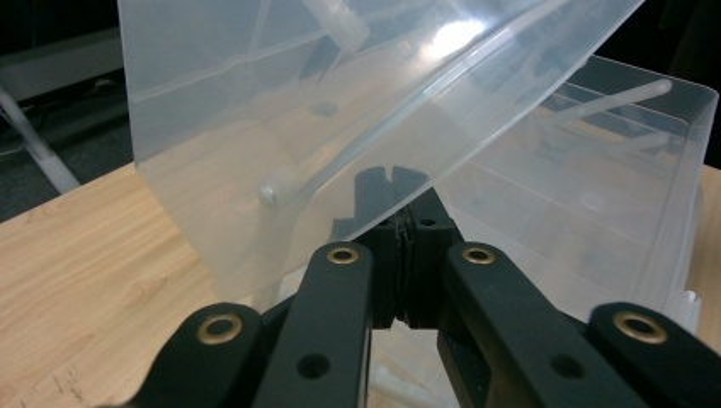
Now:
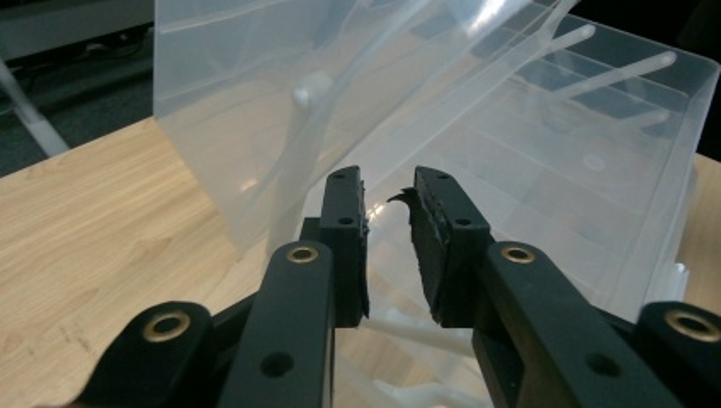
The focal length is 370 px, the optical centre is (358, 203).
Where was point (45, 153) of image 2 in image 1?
[55, 189]
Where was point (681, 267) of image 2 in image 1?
[691, 295]
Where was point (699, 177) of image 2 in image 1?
[706, 193]
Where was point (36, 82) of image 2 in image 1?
[47, 119]
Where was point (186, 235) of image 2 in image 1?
[182, 274]
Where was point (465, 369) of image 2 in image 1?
out of view
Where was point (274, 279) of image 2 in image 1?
on the gripper
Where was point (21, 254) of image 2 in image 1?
[18, 301]
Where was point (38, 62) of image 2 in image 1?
[49, 100]
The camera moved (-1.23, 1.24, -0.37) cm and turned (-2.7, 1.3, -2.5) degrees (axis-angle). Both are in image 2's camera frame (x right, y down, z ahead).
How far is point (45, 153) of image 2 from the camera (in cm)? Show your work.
Same point in image 1: (55, 189)
Lens distortion: small
With the camera's turn undone = (55, 189) rotated by (2.7, -1.3, 2.5) degrees = (41, 157)
Parallax in x = 41 - 45 = -4 px, too small to triangulate
Depth ≈ 128.3 cm
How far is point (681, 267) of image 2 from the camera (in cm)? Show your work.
Same point in image 1: (691, 295)
Lens distortion: small
With the camera's turn undone = (691, 295) rotated by (2.7, -1.3, 2.5) degrees = (669, 289)
Parallax in y = 289 - 267 = 22 px
Pixels from centre = 289 - 203 = 86 px
Depth = (focal length * move down - pixels from centre * move ahead) / parallax = (370 * 1.24 - 86 * (-0.37)) / 22 = (458.8 - (-31.82)) / 22 = 490.62 / 22 = 22.3 cm
